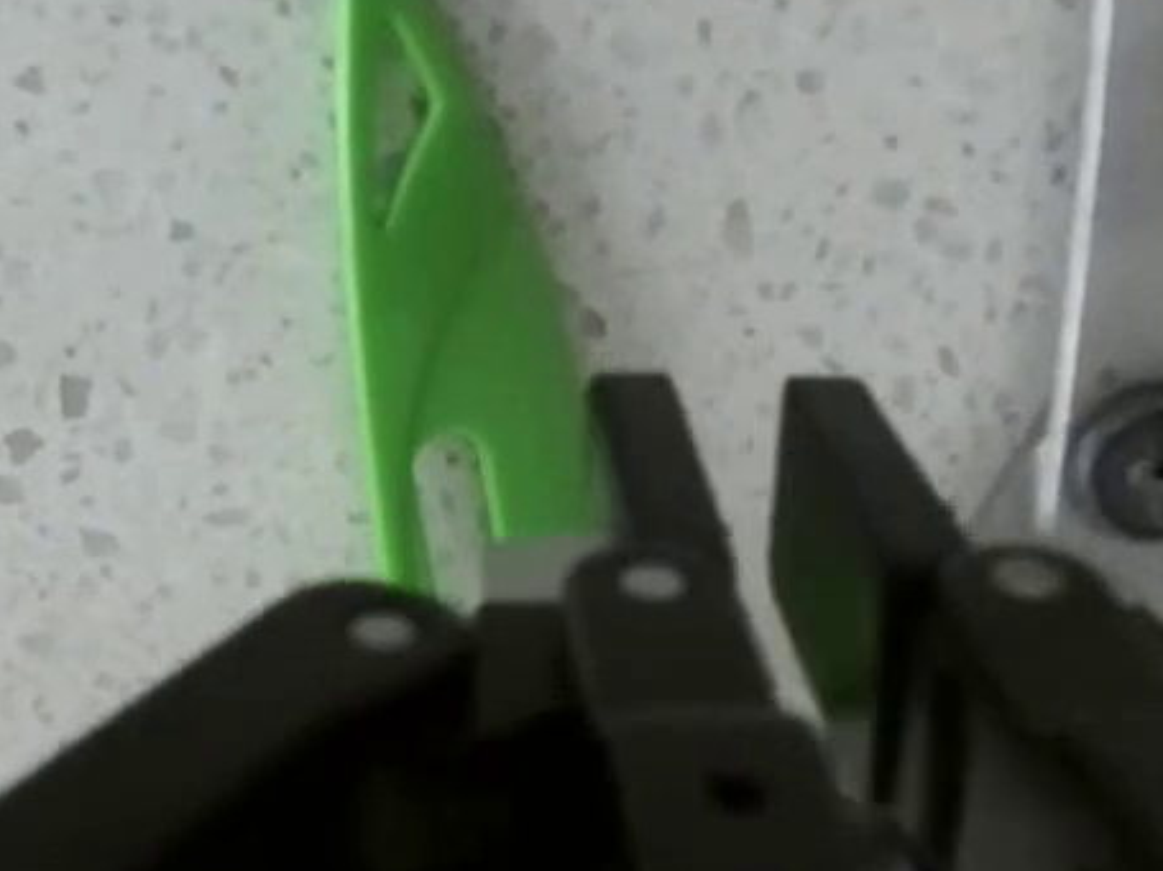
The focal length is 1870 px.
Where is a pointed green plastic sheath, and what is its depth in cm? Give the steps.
Location: (451, 289)
Endpoints: (346, 253), (534, 228)
Size in pixels = sqrt((534 - 346)^2 + (253 - 228)^2) = 190 px
Actual size ≈ 2.1 cm
Distance from the camera = focal length * actual size / size in pixels = 1870 * 2.1 / 190 = 20.7 cm
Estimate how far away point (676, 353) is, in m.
0.21
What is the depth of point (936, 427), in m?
0.22
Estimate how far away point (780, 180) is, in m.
0.21
